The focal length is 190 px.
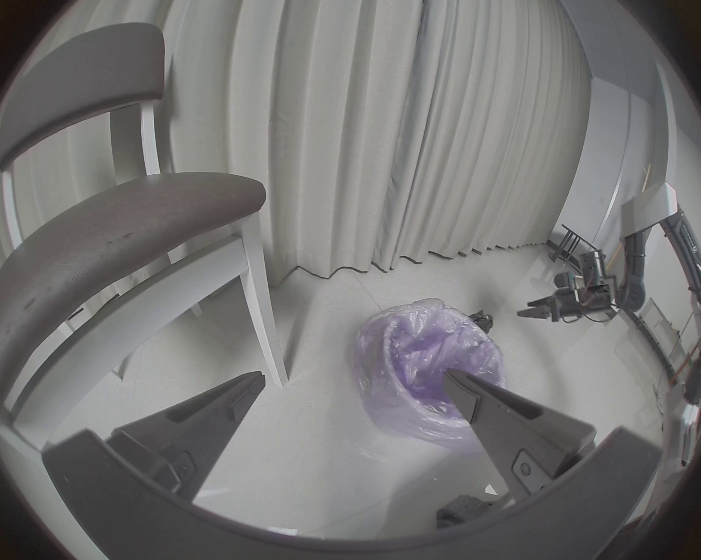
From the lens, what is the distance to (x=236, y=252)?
0.584ft

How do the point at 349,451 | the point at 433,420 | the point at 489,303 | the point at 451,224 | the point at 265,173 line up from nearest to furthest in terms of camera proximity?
the point at 433,420 < the point at 349,451 < the point at 265,173 < the point at 489,303 < the point at 451,224

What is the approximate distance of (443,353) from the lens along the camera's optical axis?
1.286ft

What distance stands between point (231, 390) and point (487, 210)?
1277 millimetres

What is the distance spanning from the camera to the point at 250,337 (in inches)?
20.08

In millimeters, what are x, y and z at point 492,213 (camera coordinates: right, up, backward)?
(905, 422, -1023)

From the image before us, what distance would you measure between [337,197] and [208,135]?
15.97 inches

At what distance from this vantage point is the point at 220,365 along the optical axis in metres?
0.42

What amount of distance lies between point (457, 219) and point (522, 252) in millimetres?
1308

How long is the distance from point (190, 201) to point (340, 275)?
0.70 metres

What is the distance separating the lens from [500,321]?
710mm

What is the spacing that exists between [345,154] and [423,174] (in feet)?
1.04

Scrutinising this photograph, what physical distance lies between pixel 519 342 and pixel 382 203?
0.79 meters

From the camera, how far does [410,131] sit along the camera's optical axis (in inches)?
20.23

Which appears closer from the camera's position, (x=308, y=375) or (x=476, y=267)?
(x=308, y=375)

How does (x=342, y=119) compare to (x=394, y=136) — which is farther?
(x=394, y=136)

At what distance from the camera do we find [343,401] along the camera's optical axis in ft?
1.36

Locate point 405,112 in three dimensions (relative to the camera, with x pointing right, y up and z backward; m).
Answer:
(0.181, 0.552, -0.497)

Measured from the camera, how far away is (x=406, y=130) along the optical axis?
0.52m

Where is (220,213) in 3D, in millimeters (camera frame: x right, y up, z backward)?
(-99, 51, -126)

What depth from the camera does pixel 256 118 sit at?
14.11 inches

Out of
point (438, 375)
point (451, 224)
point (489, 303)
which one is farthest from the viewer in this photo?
point (451, 224)

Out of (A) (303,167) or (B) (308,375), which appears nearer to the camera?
(B) (308,375)
